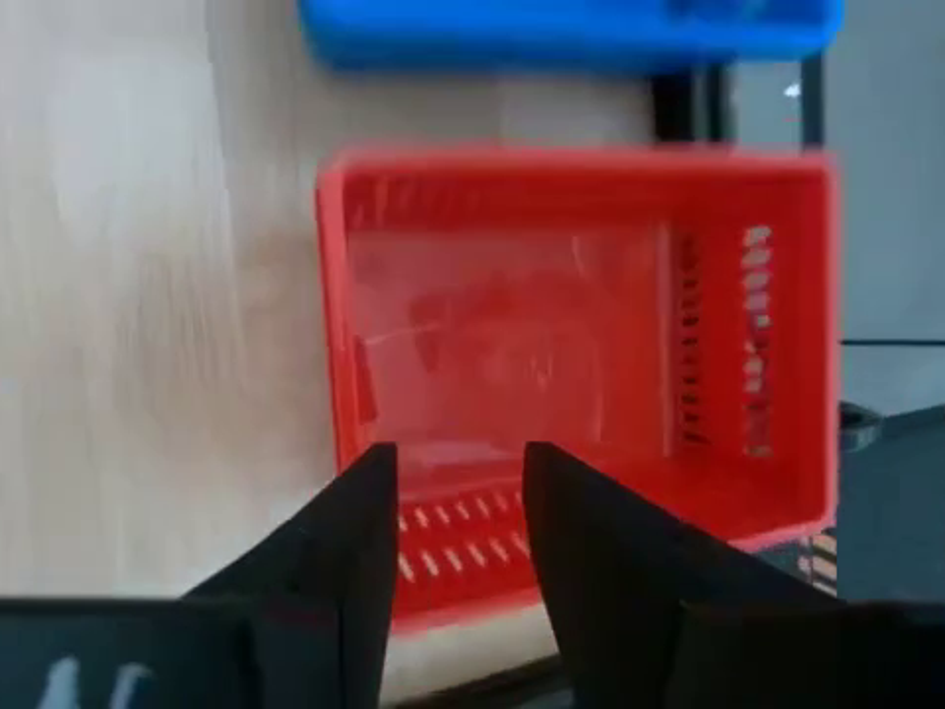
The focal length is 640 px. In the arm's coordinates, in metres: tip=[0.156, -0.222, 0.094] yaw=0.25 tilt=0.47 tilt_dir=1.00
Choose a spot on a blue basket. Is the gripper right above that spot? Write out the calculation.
Blue basket: at (589, 36)
Going straight down, the gripper lands at: (323, 406)
Offset right in the image ≈ 0.049 m
Offset up in the image ≈ 0.094 m
Image right, in the arm's axes = (cos(yaw), sin(yaw)) = (cos(0.25), sin(0.25)) = (0.969, 0.247)
Image up, in the arm's axes = (-sin(yaw), cos(yaw)) = (-0.247, 0.969)
Move = offset right · image right + offset up · image up = 0.049 · (0.969, 0.247) + 0.094 · (-0.247, 0.969) = (0.024, 0.103) m
Target = tip + move = (0.156, -0.222) + (0.024, 0.103) = (0.180, -0.119) m
Length of the move = √(0.024² + 0.103²) = 0.106 m
Lined up (within 0.02 m)? 0.106 ≥ 0.02, so no
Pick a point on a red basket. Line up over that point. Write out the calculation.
Red basket: at (581, 304)
Going straight down, the gripper lands at: (323, 406)
Offset right in the image ≈ 0.088 m
Offset up in the image ≈ 0.033 m
Image right, in the arm's axes = (cos(yaw), sin(yaw)) = (cos(0.25), sin(0.25)) = (0.969, 0.247)
Image up, in the arm's axes = (-sin(yaw), cos(yaw)) = (-0.247, 0.969)
Move = offset right · image right + offset up · image up = 0.088 · (0.969, 0.247) + 0.033 · (-0.247, 0.969) = (0.077, 0.054) m
Target = tip + move = (0.156, -0.222) + (0.077, 0.054) = (0.233, -0.168) m
Length of the move = √(0.077² + 0.054²) = 0.094 m
Already lined up (within 0.02 m)? 0.094 ≥ 0.02, so no
